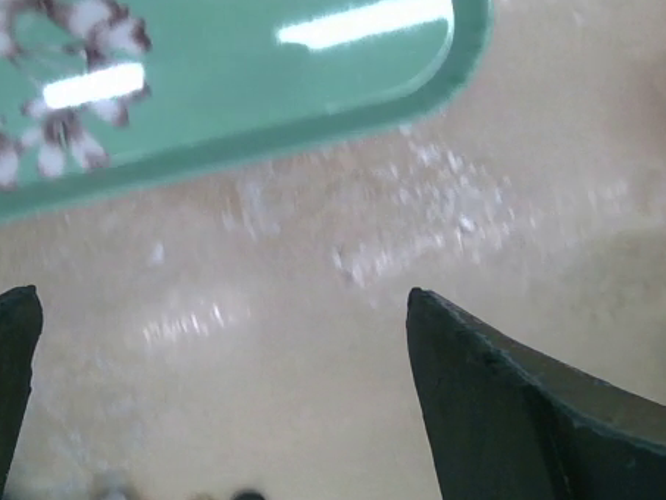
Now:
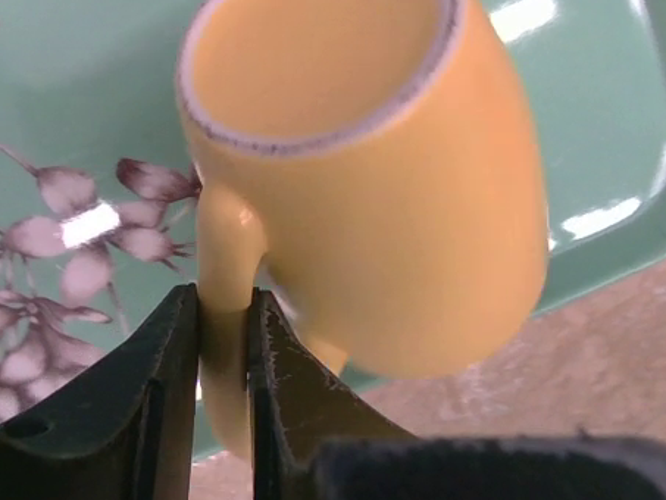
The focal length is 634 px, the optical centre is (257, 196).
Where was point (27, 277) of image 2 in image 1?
out of view
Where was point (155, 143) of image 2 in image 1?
out of view
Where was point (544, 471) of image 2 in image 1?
on the gripper
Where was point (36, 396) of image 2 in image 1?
out of view
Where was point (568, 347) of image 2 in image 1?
[340, 190]
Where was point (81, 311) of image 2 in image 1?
out of view
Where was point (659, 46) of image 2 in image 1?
out of view
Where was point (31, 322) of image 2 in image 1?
out of view
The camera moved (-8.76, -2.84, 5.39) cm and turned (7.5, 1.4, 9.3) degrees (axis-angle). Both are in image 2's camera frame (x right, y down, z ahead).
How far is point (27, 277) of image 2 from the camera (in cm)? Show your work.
Same point in image 1: out of view, so can't triangulate
Depth by eye ≈ 22.0 cm
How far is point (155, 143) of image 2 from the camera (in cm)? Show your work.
Same point in image 1: out of view, so can't triangulate
Depth by eye ≈ 21.8 cm
